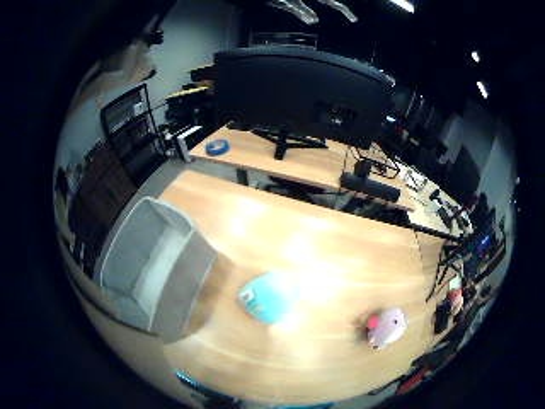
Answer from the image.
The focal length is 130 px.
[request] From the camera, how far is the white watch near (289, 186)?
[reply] I can't spot any white watch.
[request] Locate a teal toy with one point.
[reply] (264, 299)
[request] Point to the large dark monitor.
[reply] (298, 94)
[request] Depth of the point at (385, 225) from the viewer?
[reply] 46.7 cm
[request] light wooden table visible? Yes or no?
[reply] yes
